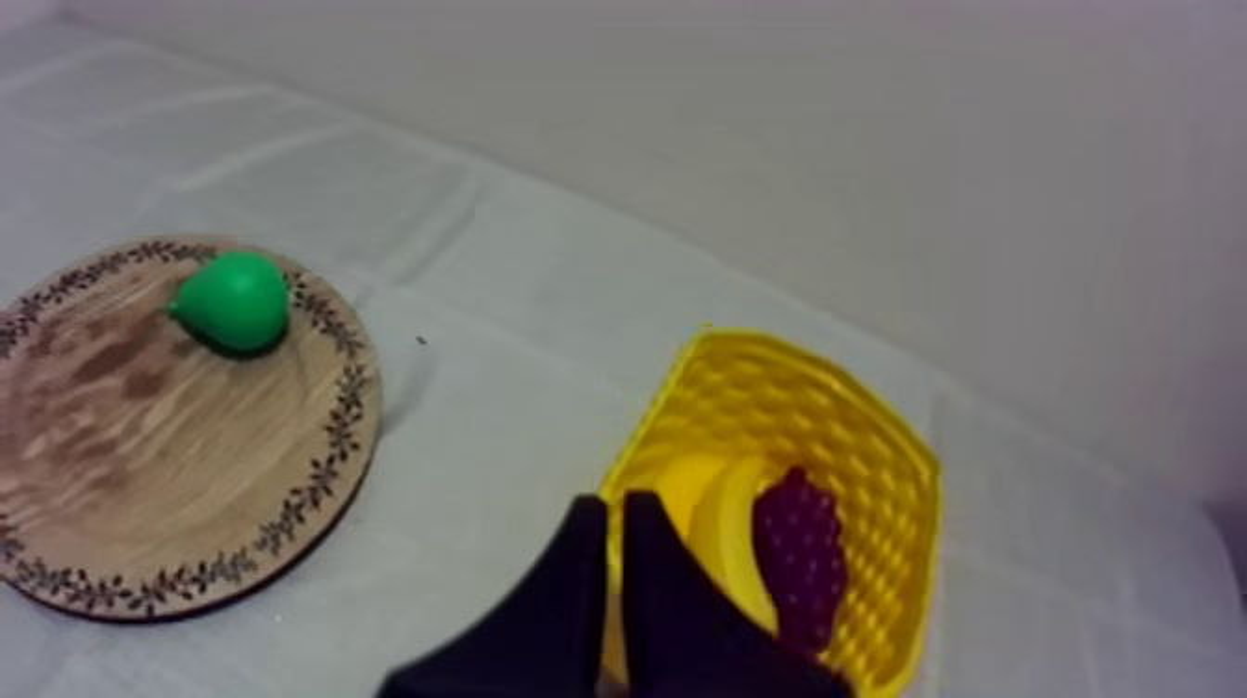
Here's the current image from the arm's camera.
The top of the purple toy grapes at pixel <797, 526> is 4.8 centimeters above the work surface.
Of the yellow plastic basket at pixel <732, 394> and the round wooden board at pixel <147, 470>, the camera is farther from the yellow plastic basket.
